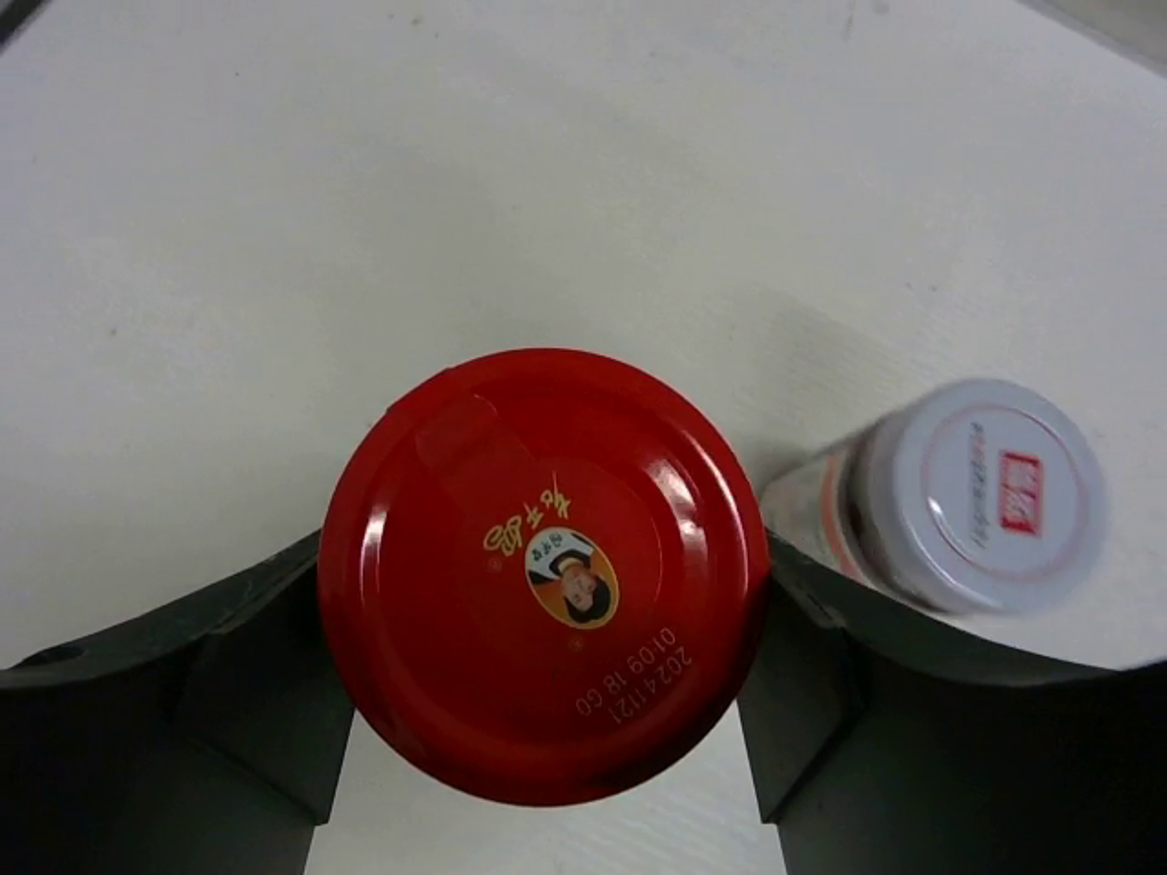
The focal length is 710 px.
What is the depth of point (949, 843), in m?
0.064
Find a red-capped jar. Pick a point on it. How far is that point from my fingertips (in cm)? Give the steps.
Where the fingertips would meet: pixel (547, 527), depth ≈ 14.9 cm
Red-capped jar: pixel (544, 566), depth ≈ 10.1 cm
Ahead = object depth - fingertip depth = 10.1 - 14.9 = -4.8 cm
Right of the fingertips ≈ 0.1 cm
Down from the fingertips ≈ 0.0 cm
Total distance = √(ahead² + right² + down²) = √((-4.8)² + 0.1² + 0.0²) = 4.8 cm
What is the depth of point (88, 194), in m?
0.267
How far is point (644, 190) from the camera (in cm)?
29.7
